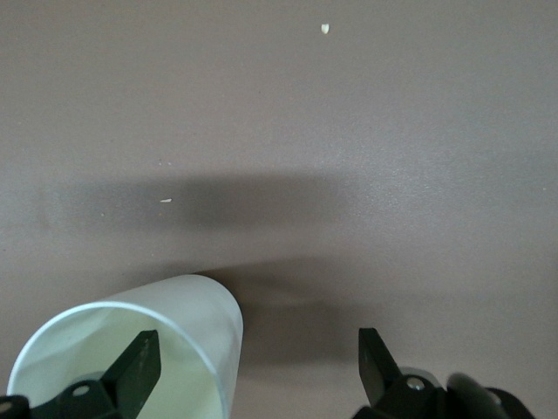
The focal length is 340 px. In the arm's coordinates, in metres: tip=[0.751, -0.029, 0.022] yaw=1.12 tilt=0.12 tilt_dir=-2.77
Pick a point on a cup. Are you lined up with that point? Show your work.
Cup: at (194, 314)
Going straight down, the gripper lands at: (265, 316)
Offset right in the picture ≈ -0.019 m
Offset up in the picture ≈ 0.021 m
Picture right, in the arm's axes = (cos(yaw), sin(yaw)) = (cos(1.12), sin(1.12)) = (0.436, 0.900)
Picture up, in the arm's axes = (-sin(yaw), cos(yaw)) = (-0.900, 0.436)
Move = offset right × picture right + offset up × picture up = -0.019 × (0.436, 0.900) + 0.021 × (-0.900, 0.436) = (-0.027, -0.008) m
Goal = tip + move = (0.751, -0.029) + (-0.027, -0.008) = (0.724, -0.037) m
Distance to move = √((-0.027)² + (-0.008)²) = 0.028 m
Lined up (within 0.02 m)? 0.028 ≥ 0.02, so no
